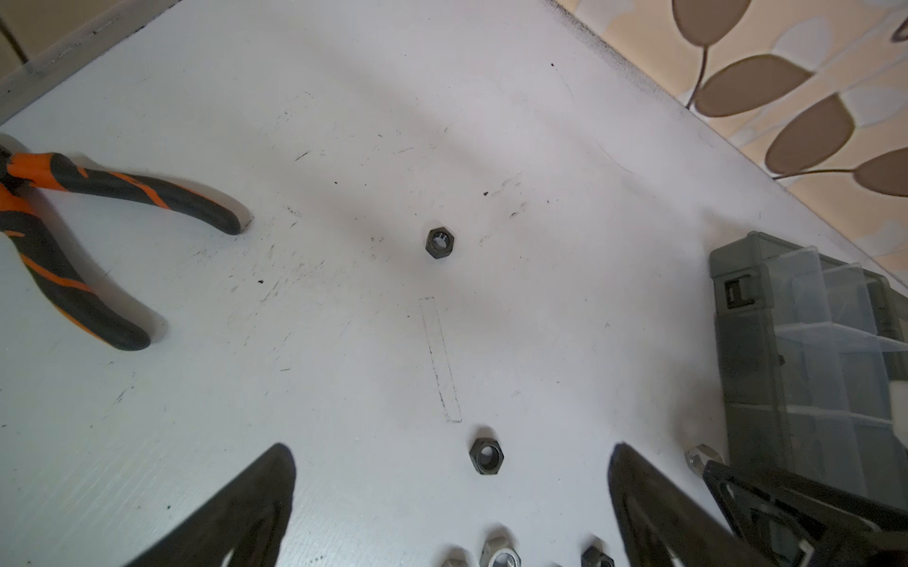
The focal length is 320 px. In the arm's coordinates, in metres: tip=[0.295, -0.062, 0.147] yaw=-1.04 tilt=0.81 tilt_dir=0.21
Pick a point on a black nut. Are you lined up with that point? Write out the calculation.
Black nut: at (486, 456)
Spot straight below the gripper: (387, 421)
Error right in the picture ~ 0.071 m
Error up in the picture ~ -0.024 m
Picture right, in the arm's axes = (cos(yaw), sin(yaw)) = (cos(-1.04), sin(-1.04)) = (0.506, -0.862)
Picture up, in the arm's axes = (-sin(yaw), cos(yaw)) = (0.862, 0.506)
Move = error right * picture right + error up * picture up = 0.071 * (0.506, -0.862) + (-0.024) * (0.862, 0.506) = (0.015, -0.073) m
Goal = tip + move = (0.295, -0.062) + (0.015, -0.073) = (0.310, -0.135) m
Distance to move = sqrt(0.015**2 + (-0.073)**2) = 0.075 m
Lined up (within 0.02 m)? 0.075 >= 0.02, so no
